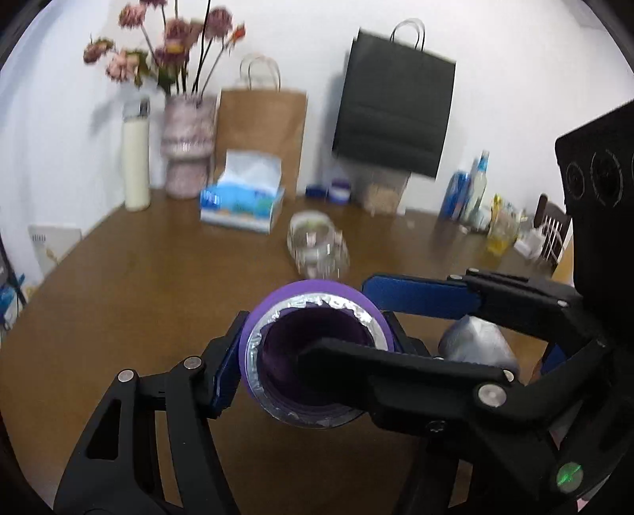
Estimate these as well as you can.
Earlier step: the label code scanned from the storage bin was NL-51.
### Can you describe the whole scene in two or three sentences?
A black robotic gripper with blue parts holds a round, hollow purple object with a silvery rim above a brown table. On the table are a vase of flowers, a pale cylindrical bottle, a tissue box, paper bags, a clear glass-like container and a cluster of bottles and other items. A white wall is behind the table, and part of a dark chair shows at the right.

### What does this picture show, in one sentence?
It shows a gripper holding a purple, open-ended object over a brown table with assorted household items in front of a white wall.

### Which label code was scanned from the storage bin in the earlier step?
NL-51

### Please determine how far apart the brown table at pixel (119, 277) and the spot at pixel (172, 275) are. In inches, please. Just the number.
3.1

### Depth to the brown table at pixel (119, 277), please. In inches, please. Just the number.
9.4

